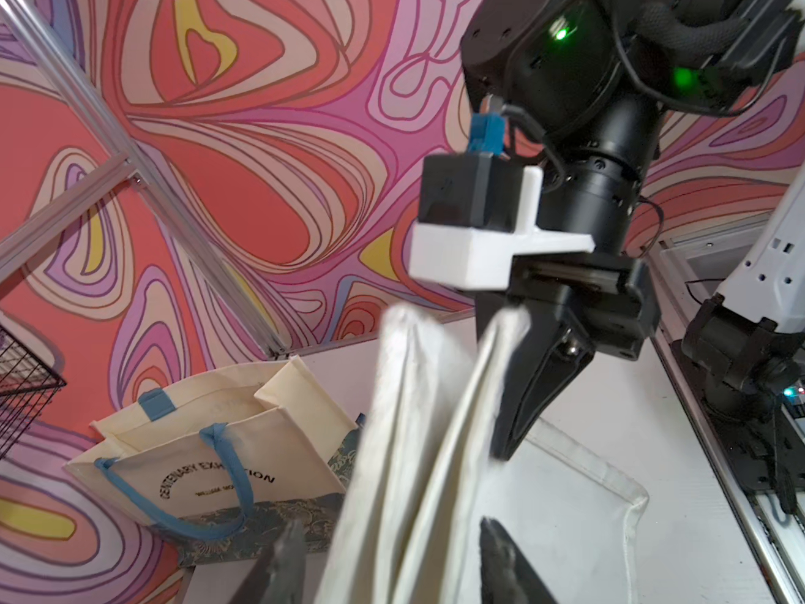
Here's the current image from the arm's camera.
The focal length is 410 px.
What's the sideways correction so the jaws line up with the canvas bag located at (223,443) in mm? -> 181 millimeters to the left
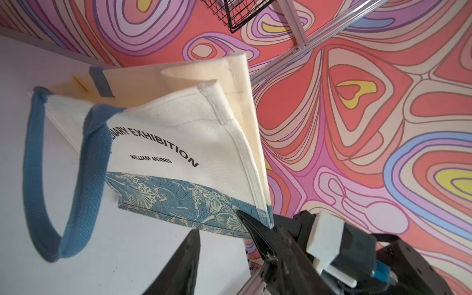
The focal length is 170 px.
What's the sideways correction so the jaws line up with the canvas bag located at (174,114) in mm? -> 49 millimeters to the left
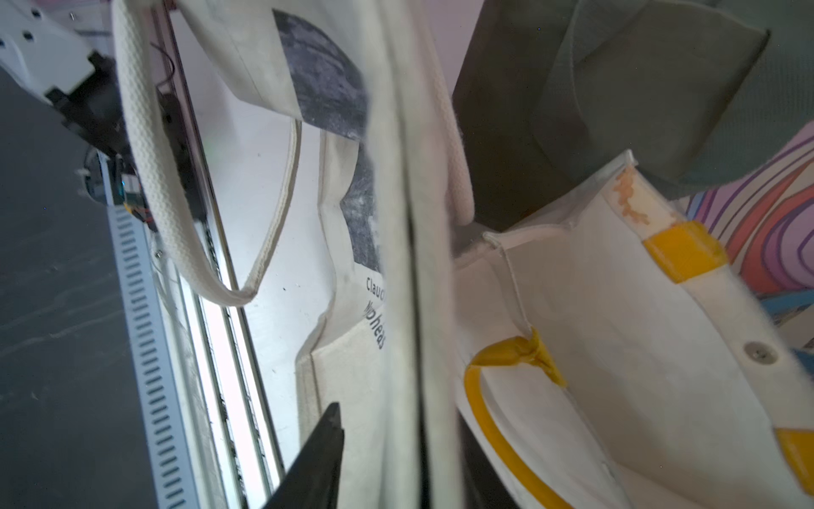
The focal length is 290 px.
What's the sideways correction so the jaws line up with the canvas bag located at (679,421) in mm? -> 264 millimeters to the right
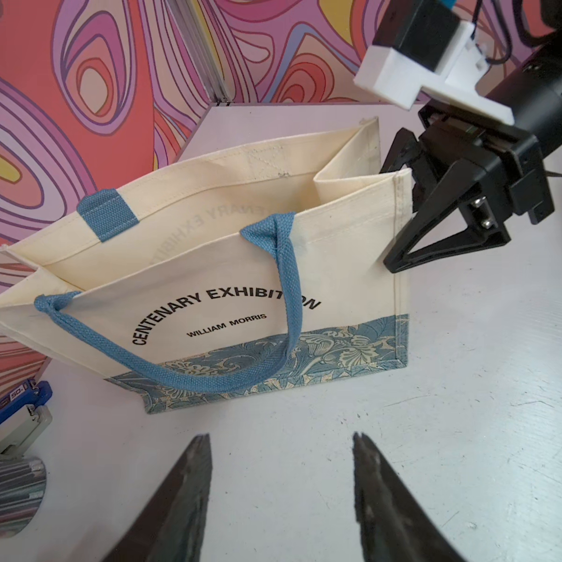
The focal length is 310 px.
What's the sideways correction so the jaws line up with the blue handle located at (269,232) in mm? -> 6 millimeters to the left
